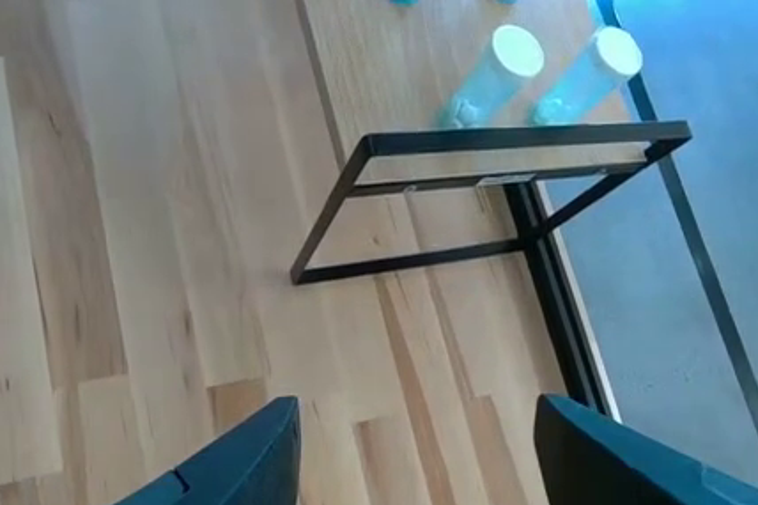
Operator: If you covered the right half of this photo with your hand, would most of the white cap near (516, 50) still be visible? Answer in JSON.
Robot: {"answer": "no"}
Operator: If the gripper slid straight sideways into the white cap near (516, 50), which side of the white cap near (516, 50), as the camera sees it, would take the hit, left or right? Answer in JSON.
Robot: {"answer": "left"}
